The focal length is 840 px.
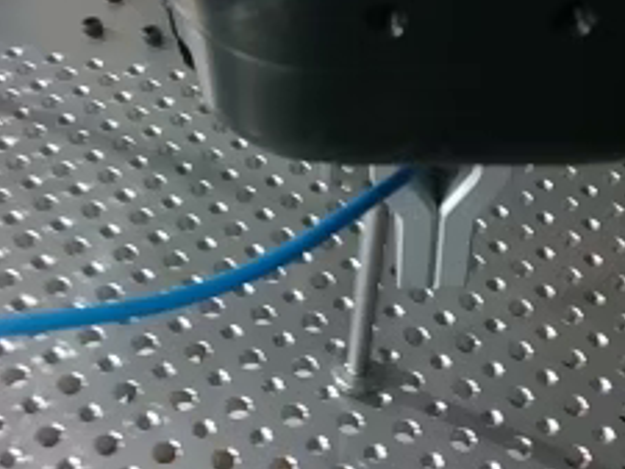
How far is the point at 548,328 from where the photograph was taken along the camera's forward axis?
327 millimetres

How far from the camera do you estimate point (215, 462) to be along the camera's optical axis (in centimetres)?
29.2

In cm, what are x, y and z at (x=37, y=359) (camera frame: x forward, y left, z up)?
(31.4, 9.9, -4.5)

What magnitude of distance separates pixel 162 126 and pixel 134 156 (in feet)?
0.07

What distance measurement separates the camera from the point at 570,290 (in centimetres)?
33.7

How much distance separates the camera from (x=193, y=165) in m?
0.38

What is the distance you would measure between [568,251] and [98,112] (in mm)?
222

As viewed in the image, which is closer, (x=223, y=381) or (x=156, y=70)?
(x=223, y=381)

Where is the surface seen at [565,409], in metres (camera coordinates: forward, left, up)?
(0.306, -0.093, -0.064)

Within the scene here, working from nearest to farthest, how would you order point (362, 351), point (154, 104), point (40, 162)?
1. point (362, 351)
2. point (40, 162)
3. point (154, 104)

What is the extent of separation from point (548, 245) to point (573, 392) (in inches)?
2.72

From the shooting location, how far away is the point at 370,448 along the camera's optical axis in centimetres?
29.5

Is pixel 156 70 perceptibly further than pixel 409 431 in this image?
Yes

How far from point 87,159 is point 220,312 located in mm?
101

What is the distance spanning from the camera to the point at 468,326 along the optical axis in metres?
0.33

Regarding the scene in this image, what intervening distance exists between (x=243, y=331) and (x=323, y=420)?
0.05 metres

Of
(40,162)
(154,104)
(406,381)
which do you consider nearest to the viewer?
(406,381)

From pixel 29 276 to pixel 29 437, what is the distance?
6.9 cm

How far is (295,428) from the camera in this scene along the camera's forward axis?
298 millimetres

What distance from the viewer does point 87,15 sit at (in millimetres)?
443

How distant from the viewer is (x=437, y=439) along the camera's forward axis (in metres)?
0.30

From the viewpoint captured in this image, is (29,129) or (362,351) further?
(29,129)

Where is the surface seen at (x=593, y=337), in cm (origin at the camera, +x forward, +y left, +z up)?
(32.6, -11.0, -4.0)
